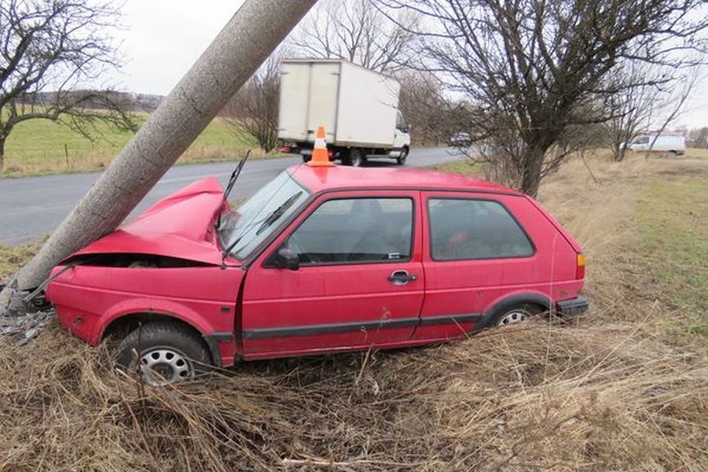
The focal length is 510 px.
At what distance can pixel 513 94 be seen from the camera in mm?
6422

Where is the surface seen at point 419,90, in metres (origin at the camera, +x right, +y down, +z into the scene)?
(0.97, -2.15, 7.54)

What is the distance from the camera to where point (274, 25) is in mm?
3152

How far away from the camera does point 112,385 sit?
2910 millimetres

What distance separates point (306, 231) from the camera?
10.7 feet

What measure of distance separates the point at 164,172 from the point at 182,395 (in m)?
1.72

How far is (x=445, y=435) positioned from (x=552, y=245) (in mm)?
1837

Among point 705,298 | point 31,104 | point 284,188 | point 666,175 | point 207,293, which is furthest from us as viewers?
point 666,175

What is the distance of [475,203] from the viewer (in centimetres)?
377

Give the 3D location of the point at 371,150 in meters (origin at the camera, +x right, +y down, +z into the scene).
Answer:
(0.73, -3.58, 21.34)

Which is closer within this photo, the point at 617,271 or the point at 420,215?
the point at 420,215

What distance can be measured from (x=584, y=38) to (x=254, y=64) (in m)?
3.95

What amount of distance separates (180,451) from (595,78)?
5.79 m

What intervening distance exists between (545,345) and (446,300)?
2.49 feet

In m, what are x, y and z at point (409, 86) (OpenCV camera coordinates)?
(0.84, -2.29, 7.76)

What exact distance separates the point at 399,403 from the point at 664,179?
82.2 ft

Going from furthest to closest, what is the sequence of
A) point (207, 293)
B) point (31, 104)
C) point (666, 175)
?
point (666, 175) → point (31, 104) → point (207, 293)

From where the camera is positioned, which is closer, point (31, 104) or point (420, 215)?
point (420, 215)

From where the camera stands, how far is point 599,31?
5.41 meters

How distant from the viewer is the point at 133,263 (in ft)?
10.8

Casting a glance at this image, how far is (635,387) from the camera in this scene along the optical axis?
3.12 metres

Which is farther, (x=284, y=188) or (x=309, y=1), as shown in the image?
(x=284, y=188)

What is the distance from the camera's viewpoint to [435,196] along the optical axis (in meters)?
3.62
